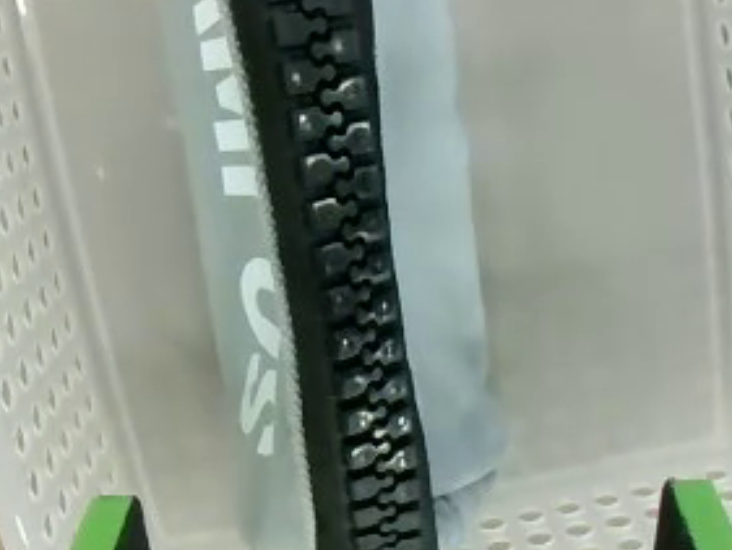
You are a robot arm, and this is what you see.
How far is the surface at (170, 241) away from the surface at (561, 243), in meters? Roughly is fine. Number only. 0.11
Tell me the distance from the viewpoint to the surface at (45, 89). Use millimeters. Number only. 245
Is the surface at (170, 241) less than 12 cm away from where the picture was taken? No
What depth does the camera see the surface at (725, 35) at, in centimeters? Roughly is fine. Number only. 25
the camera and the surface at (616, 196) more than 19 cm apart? Yes
